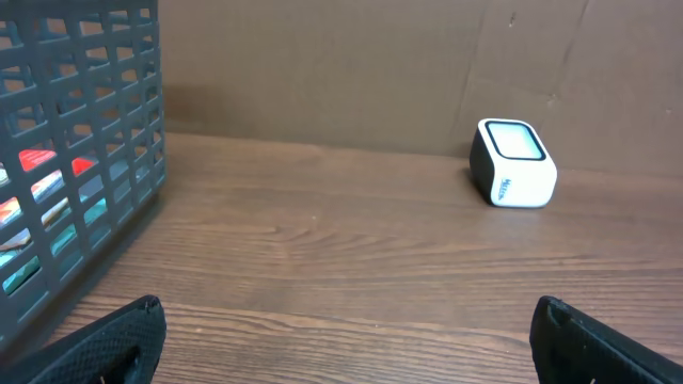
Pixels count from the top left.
Say the basket located at [64, 160] is blown leftward. Does it drift toward the edge or the middle of the image?
a) the edge
b) the middle
a
Which way should the scanner located at [513, 163] slide to reach the farther side edge of the photo, right or left?
a) right
b) left
b
